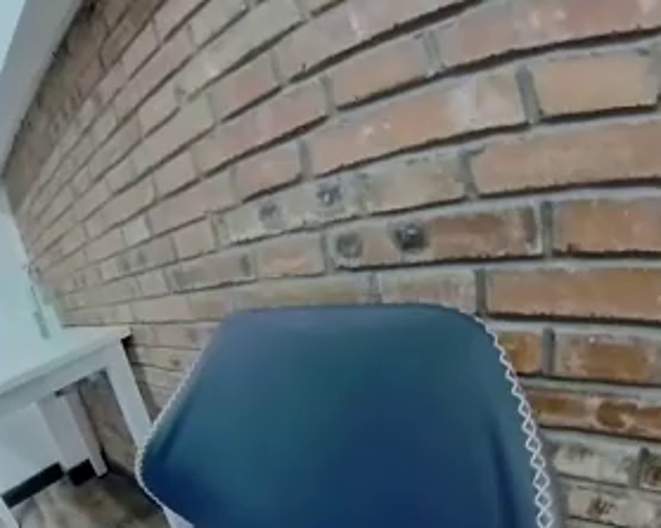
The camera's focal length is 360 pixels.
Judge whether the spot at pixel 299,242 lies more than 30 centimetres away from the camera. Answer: Yes.
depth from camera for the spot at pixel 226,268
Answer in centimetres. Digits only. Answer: 55.9
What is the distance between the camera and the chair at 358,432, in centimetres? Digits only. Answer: 26.9
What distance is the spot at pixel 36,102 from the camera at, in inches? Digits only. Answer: 30.4
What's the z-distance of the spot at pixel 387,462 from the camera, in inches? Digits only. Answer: 10.0
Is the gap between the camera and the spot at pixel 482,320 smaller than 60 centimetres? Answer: Yes.
